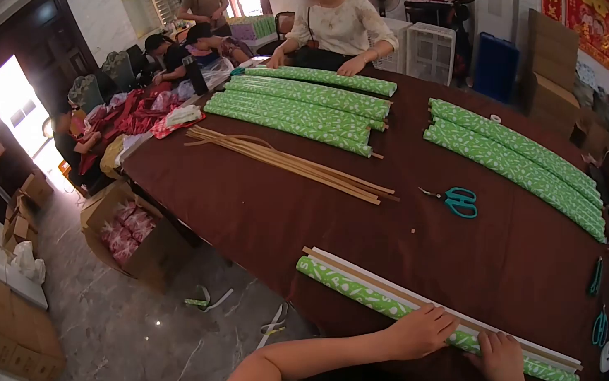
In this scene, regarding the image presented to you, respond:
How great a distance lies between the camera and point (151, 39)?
6.336 ft

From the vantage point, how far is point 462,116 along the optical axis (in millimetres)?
641

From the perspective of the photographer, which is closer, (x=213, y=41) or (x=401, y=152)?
(x=401, y=152)

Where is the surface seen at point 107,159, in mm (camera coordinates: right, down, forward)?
(-1423, -256, 1437)

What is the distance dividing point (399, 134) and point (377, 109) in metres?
0.100

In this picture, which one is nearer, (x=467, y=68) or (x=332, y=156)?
(x=332, y=156)

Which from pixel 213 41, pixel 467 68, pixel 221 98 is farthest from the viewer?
pixel 467 68

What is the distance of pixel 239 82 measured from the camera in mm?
977

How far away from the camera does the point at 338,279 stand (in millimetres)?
423

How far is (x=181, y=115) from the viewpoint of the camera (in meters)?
0.924

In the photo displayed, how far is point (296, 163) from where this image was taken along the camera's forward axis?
66.1 centimetres

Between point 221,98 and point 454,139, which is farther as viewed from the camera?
point 221,98

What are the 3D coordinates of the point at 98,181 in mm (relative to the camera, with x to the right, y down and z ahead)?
(-1891, -116, 1777)

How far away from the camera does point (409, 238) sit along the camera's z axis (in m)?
0.482

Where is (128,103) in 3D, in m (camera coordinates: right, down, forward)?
(-1.633, -0.862, 1.873)

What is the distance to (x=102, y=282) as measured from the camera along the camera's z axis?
1.345 meters

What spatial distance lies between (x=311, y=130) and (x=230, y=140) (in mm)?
267

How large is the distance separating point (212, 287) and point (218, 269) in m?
0.120

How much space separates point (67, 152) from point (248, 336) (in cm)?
210.6

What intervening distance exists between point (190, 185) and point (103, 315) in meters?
1.463

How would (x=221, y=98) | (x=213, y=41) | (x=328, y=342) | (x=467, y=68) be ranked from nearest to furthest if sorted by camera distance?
(x=328, y=342), (x=221, y=98), (x=213, y=41), (x=467, y=68)

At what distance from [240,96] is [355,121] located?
48.9cm

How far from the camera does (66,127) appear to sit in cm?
141.2
